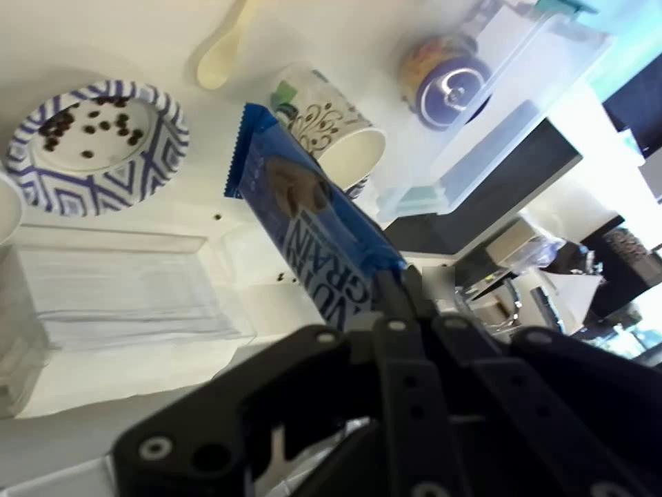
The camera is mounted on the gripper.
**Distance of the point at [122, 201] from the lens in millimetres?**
The depth is 474 millimetres.

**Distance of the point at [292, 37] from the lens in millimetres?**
The depth is 468 millimetres.

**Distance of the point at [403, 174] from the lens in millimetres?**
The depth is 753 millimetres.

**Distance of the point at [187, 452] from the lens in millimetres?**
The depth is 83 millimetres.

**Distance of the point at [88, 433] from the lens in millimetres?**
The depth is 573 millimetres.

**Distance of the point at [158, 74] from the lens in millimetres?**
The depth is 419 millimetres.

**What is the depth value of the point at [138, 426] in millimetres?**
The camera is 89 millimetres from the point at [138, 426].

